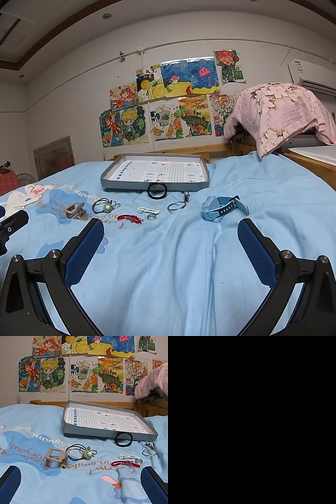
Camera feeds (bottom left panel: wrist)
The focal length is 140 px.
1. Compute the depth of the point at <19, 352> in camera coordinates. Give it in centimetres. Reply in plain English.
130.0 cm or so.
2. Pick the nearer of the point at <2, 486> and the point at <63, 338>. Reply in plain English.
Pretty sure it's the point at <2, 486>.
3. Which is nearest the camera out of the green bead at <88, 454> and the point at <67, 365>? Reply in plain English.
The green bead at <88, 454> is in front.
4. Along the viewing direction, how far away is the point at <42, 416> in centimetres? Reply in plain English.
About 52.3 cm from the camera.
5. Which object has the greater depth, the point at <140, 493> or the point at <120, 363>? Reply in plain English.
The point at <120, 363>, by depth.
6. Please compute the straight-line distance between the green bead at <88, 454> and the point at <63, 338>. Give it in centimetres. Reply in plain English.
Around 131.2 cm.
